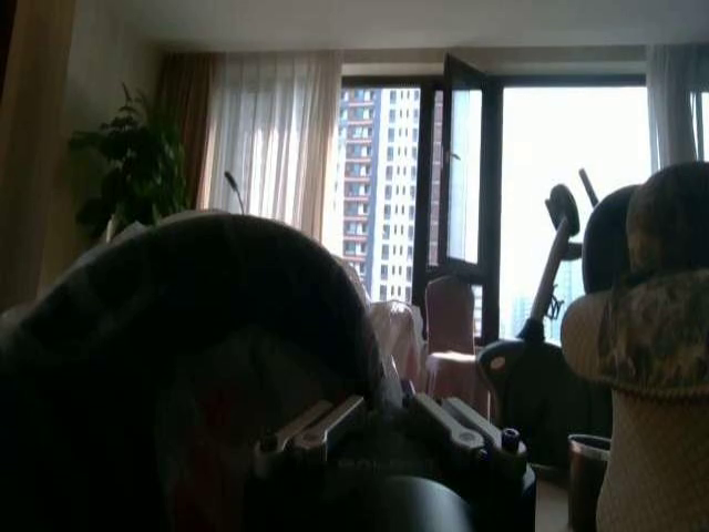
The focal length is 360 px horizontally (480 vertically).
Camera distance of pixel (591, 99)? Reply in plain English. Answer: Maybe 3.21 m.
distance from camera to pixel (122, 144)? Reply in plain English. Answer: Somewhere near 2.58 m.
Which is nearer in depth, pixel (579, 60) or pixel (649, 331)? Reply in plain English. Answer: Pixel (649, 331), I think.
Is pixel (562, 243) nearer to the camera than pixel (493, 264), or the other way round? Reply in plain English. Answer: Pixel (562, 243) is the nearer one.
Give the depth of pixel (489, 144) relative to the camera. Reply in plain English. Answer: Estimated at 3.28 m.
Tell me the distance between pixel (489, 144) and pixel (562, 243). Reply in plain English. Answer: 1.39 m or so.
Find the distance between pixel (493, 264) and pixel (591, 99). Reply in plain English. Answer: The distance is about 1.44 m.
